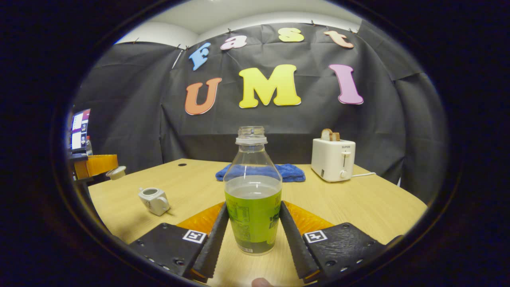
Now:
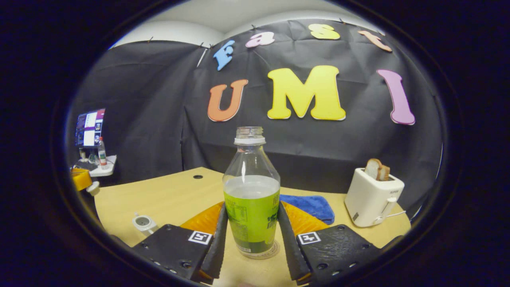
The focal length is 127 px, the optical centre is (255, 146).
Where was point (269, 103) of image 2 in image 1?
[240, 96]
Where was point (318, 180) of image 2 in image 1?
[285, 152]
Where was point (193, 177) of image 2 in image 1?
[178, 165]
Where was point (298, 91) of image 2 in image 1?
[263, 85]
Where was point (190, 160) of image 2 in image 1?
[169, 153]
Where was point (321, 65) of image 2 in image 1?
[282, 64]
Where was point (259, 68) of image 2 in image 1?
[232, 68]
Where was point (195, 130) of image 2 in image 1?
[173, 124]
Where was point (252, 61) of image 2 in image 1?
[225, 62]
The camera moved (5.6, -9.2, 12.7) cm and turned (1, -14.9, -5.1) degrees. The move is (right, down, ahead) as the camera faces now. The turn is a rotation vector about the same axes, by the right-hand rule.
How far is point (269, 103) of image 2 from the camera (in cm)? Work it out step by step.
In image 1: (240, 96)
Lens distortion: too large to triangulate
Depth by eye ≈ 57.5 cm
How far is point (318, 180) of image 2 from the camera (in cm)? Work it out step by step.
In image 1: (285, 152)
Lens distortion: too large to triangulate
Depth by eye ≈ 46.9 cm
